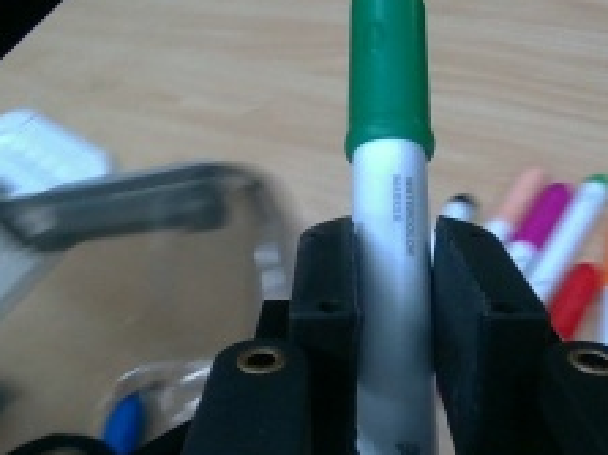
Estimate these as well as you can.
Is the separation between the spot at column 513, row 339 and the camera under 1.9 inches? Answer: no
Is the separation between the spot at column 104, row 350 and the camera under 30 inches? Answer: yes
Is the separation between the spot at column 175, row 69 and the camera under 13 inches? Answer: no
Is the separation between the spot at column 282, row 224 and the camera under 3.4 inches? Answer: no
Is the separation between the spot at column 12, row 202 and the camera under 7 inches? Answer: no
